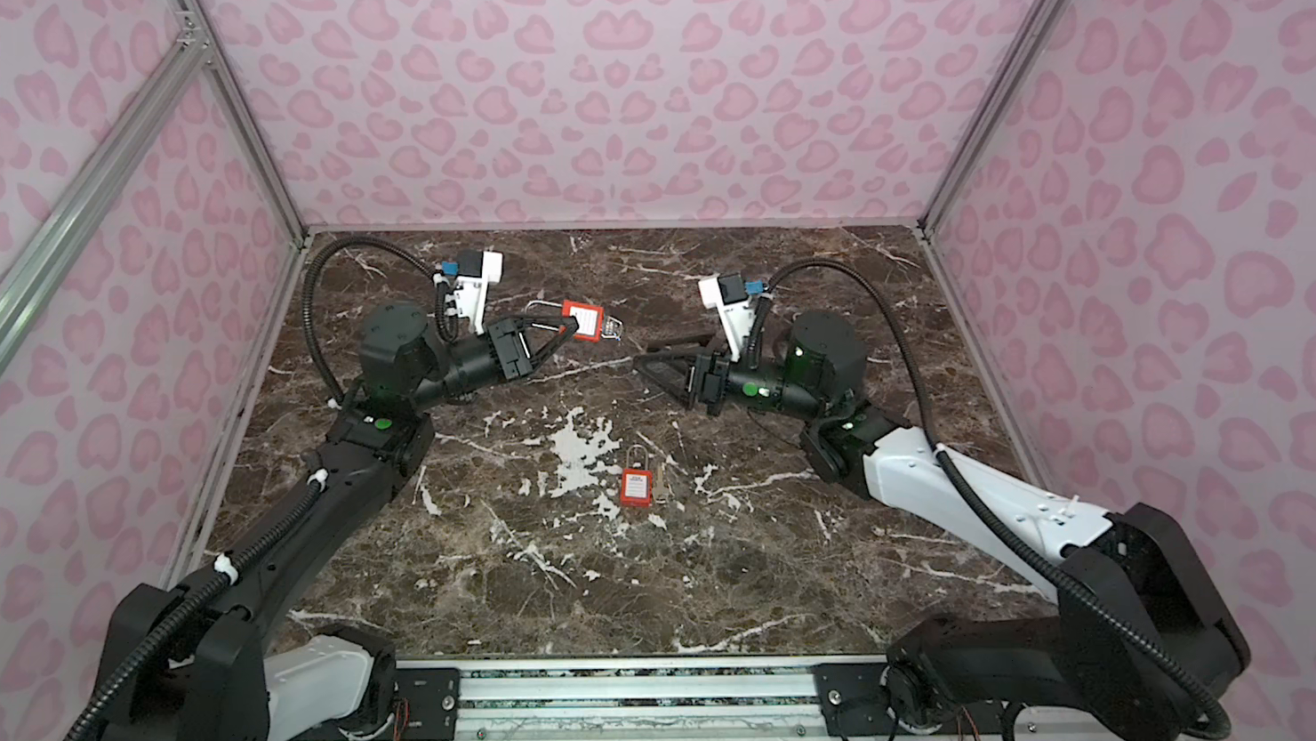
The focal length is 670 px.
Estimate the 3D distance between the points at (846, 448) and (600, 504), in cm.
38.6
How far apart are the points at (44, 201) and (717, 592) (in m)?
0.885
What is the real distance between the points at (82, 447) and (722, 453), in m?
0.794
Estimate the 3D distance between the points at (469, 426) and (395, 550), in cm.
19.4
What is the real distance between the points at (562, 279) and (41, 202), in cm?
71.0
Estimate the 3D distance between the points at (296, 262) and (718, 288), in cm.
85.9
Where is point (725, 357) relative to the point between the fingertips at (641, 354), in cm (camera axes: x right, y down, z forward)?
7.9, -0.5, -7.1
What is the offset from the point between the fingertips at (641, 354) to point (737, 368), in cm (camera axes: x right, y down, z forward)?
9.5, 0.9, -5.8
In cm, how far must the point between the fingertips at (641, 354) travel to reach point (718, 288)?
12.1
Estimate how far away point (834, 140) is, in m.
1.132
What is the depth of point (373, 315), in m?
0.612
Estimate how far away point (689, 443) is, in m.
0.953
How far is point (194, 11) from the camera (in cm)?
91.2
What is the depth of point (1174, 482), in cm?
78.2
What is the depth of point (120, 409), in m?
0.824
